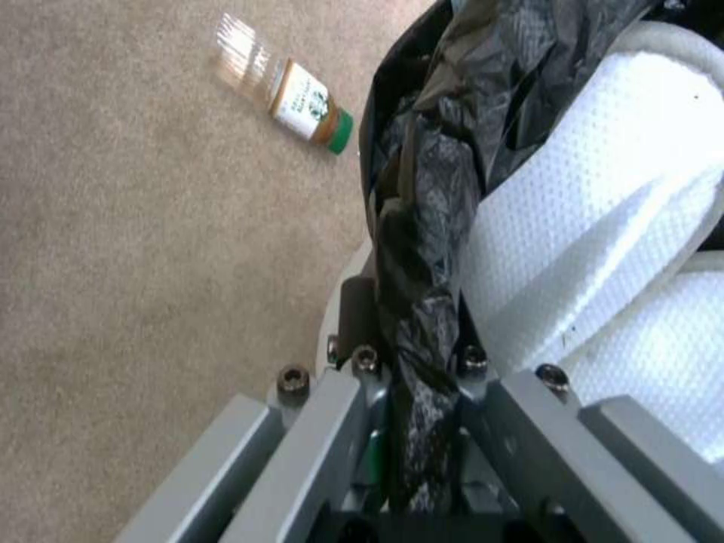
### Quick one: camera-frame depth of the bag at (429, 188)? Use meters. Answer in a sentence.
The camera is 0.097 metres from the bag at (429, 188).

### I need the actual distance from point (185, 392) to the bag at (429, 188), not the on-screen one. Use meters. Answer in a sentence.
That's roughly 0.296 metres.

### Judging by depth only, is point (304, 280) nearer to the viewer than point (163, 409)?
no

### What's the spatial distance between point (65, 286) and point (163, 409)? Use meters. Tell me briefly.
Around 0.107 metres, point to point.

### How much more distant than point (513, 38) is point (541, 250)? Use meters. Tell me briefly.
0.047 metres.

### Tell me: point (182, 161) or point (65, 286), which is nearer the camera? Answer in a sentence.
That would be point (65, 286).

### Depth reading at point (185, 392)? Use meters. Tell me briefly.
0.319 metres.

